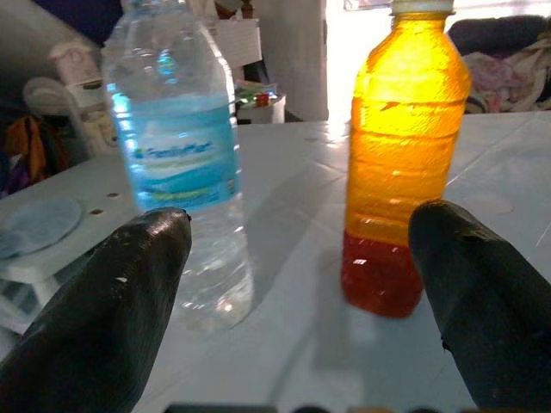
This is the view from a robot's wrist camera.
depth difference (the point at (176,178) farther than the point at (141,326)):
0.113 m
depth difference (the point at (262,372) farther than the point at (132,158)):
0.034 m
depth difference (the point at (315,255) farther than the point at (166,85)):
0.142 m
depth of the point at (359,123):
0.190 m
